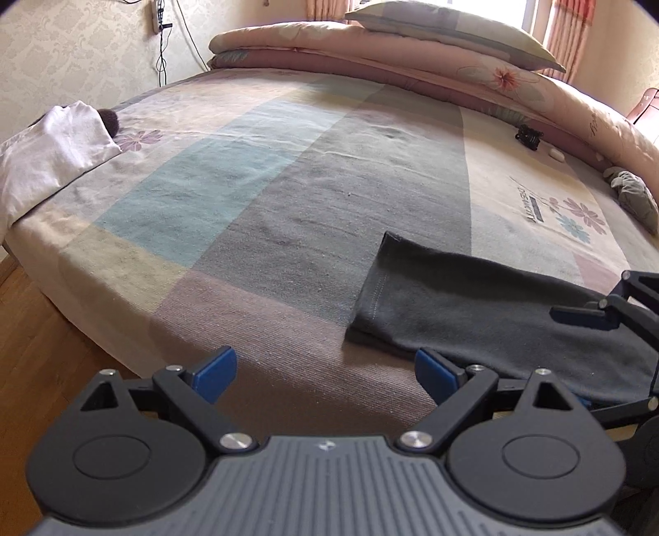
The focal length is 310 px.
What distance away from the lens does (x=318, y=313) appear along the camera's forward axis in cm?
23.2

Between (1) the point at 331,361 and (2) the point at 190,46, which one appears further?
(2) the point at 190,46

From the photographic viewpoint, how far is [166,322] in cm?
21.3

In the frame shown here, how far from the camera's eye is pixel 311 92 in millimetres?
649

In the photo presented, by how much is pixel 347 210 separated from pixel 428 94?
721 millimetres

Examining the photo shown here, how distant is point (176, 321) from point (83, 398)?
15.5 cm

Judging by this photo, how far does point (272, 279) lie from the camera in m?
0.251

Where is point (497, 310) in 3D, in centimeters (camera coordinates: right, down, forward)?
(14.9, 2.8, 23.6)

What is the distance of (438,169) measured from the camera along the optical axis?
0.413 m

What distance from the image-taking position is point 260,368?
0.658ft

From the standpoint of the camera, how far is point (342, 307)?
9.34 inches

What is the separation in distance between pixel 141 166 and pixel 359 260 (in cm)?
34.7

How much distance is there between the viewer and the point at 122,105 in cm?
61.0

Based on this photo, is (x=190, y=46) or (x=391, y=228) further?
(x=190, y=46)

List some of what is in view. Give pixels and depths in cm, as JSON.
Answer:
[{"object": "bed", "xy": [255, 230], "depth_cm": 28.9}, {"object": "pillow", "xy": [448, 29], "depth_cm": 64.6}]

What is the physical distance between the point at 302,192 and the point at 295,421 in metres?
0.244

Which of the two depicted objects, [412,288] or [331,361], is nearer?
[331,361]

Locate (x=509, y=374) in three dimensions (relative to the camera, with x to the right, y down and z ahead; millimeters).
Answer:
(138, 72, 194)
